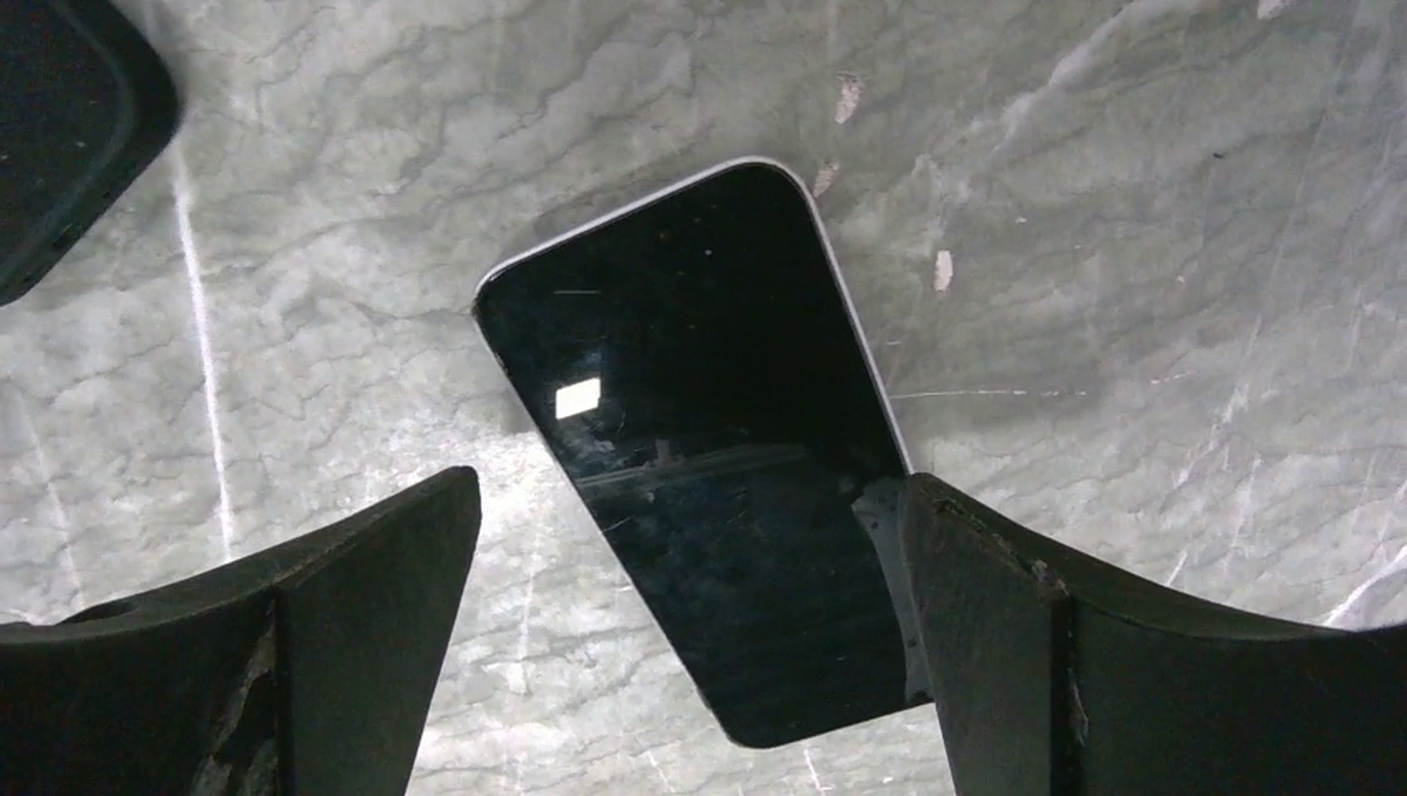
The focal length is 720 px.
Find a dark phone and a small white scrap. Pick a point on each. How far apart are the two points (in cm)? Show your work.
Dark phone: at (666, 324), depth ≈ 14.7 cm
Small white scrap: at (851, 83), depth ≈ 13.5 cm
Difference across the image ≈ 5.7 cm
Depth difference = 14.7 − 13.5 = 1.2 cm
Total distance = √(difference across the image² + depth difference²) = √(5.7² + 1.2²) = 5.8 cm
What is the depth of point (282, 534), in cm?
17.6
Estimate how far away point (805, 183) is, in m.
0.142
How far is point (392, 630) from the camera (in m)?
0.111
